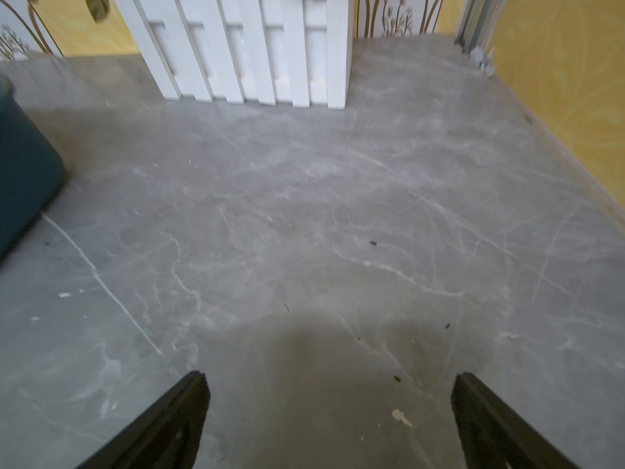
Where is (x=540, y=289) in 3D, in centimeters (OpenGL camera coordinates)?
(14.5, -3.2, -16.0)

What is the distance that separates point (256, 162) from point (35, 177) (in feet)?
0.52

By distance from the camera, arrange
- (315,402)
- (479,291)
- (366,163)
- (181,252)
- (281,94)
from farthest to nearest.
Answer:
(281,94) > (366,163) > (181,252) > (479,291) > (315,402)

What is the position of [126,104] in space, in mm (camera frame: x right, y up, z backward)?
(-204, 134, -302)

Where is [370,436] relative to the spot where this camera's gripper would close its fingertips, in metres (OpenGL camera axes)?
(0.022, -0.039, -0.030)

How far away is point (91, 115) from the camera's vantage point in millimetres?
292

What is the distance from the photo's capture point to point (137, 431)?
6.9cm

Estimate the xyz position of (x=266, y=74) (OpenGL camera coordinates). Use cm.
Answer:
(-4.5, 14.8, -26.6)

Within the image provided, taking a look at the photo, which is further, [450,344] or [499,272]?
[499,272]

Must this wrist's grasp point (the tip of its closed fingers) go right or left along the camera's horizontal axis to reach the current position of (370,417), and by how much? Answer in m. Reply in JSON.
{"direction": "right", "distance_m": 0.023}

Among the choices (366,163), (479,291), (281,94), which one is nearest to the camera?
(479,291)

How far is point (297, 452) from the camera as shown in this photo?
124mm

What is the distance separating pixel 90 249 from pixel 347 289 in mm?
183

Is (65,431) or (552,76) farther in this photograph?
(552,76)

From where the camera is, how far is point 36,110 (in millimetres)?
301

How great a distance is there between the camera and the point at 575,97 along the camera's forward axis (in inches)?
10.71

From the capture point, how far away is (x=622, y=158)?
235 millimetres

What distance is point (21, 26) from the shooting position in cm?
38.0

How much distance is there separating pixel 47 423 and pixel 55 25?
1.585ft

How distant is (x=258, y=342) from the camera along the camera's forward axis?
0.500ft

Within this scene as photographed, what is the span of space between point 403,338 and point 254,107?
25.7 centimetres

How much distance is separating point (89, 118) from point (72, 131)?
0.02 m

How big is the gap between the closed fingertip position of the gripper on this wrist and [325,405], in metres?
0.05

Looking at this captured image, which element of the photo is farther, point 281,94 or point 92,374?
point 281,94

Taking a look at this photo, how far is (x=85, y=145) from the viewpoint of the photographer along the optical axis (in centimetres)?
26.3

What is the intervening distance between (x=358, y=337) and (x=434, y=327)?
0.148 ft

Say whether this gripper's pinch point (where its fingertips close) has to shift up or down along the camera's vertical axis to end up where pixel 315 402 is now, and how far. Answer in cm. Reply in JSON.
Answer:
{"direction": "down", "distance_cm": 2.9}
